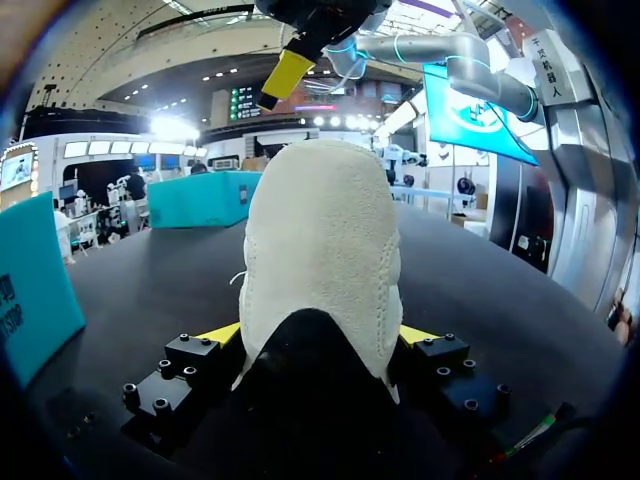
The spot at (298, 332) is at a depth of 67 mm.
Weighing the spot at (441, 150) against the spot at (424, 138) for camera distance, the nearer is the spot at (441, 150).
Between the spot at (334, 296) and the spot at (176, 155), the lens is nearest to the spot at (334, 296).
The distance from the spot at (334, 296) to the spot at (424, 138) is 5525 mm.
